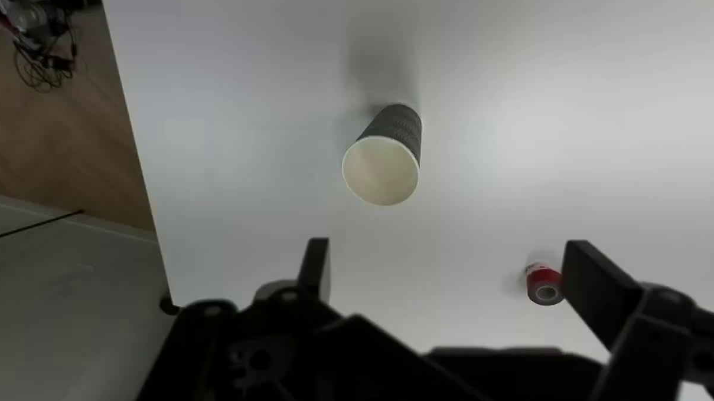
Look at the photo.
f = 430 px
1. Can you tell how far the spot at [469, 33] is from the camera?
49.6 cm
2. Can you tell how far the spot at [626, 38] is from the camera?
46.2 cm
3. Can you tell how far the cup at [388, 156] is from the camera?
55.7 cm
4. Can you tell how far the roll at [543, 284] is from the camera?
63.0 cm
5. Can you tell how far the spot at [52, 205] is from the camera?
218.9 cm
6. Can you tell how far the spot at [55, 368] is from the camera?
139.1 cm
